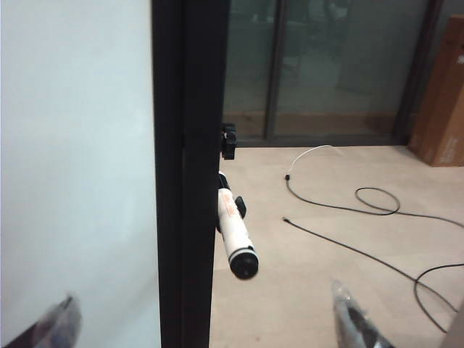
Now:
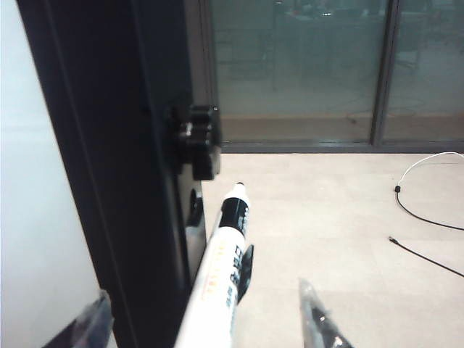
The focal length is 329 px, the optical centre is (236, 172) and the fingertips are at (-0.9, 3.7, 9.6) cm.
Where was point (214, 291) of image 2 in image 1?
[234, 214]
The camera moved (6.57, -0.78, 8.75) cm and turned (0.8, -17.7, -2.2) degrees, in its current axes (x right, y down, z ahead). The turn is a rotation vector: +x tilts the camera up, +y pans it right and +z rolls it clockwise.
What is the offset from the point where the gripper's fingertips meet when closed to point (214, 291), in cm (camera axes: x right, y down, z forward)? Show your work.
Same point in image 1: (234, 214)
Lens distortion: small
With the camera's turn undone = (234, 214) rotated by (-0.8, 17.7, 2.2) degrees = (337, 223)
Shift in x = 337 − 214 = 123 px
Pixels from centre = 337 − 236 = 101 px
Depth = (focal length × move right − pixels from centre × move ahead) / shift = (329 × 6.57 − 101 × 8.75) / 123 = (2161.53 − 883.75) / 123 = 1277.78 / 123 = 10.4 cm
Right of the camera = (x − centre x) × depth / focal length = (214 − 236) × 10.4 / 329 = -0.7 cm
Down from the camera = (y − centre y) × depth / focal length = (291 − 172) × 10.4 / 329 = 3.8 cm
Offset = (right, down, depth) − fingertips = (-0.7, 3.8, 10.4) − (-0.9, 3.7, 9.6) = (0.2, 0.1, 0.8) cm
Between the fingers? maybe
